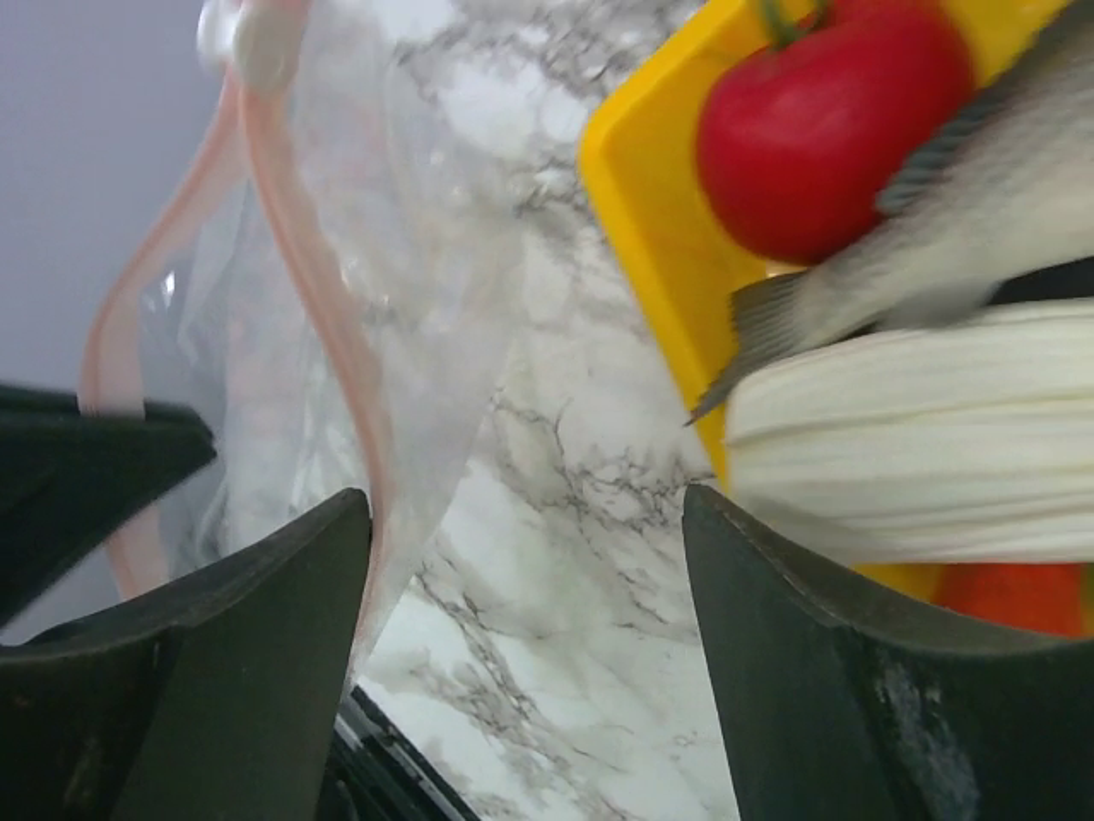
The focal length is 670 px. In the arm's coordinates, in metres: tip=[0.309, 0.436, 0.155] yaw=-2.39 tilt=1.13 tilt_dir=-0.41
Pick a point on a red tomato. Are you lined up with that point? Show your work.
Red tomato: pixel (829, 122)
Spot straight below the gripper: (771, 491)
Error right in the picture ≈ 0.053 m
Error up in the picture ≈ 0.094 m
Picture right, in the arm's axes = (cos(yaw), sin(yaw)) = (cos(-2.39), sin(-2.39)) = (-0.731, -0.683)
Picture up, in the arm's axes = (-sin(yaw), cos(yaw)) = (0.683, -0.731)
Move = error right * picture right + error up * picture up = 0.053 * (-0.731, -0.683) + 0.094 * (0.683, -0.731) = (0.025, -0.105) m
Goal = tip + move = (0.309, 0.436) + (0.025, -0.105) = (0.334, 0.331) m
Length of the move = sqrt(0.025^2 + (-0.105)^2) = 0.108 m
Lined up (within 0.02 m)? 0.108 >= 0.02, so no
